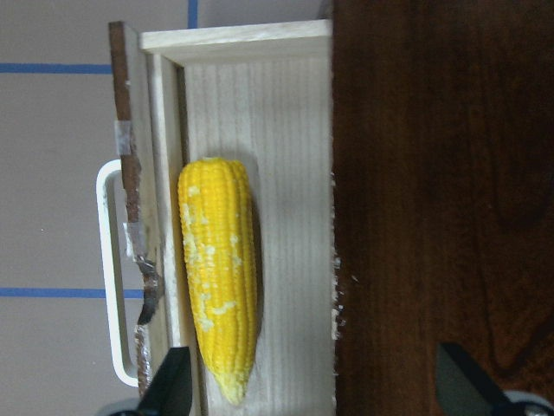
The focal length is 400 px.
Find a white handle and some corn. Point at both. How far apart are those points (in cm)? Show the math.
White handle: at (102, 188), depth ≈ 28.2 cm
Corn: at (214, 191), depth ≈ 26.6 cm
Difference across the image ≈ 8.1 cm
Depth difference = 28.2 - 26.6 = 1.6 cm
Total distance = √(difference across the image² + depth difference²) = √(8.1² + 1.6²) = 8.3 cm
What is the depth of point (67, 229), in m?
0.437
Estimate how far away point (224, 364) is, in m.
0.286
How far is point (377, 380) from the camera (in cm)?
23.4
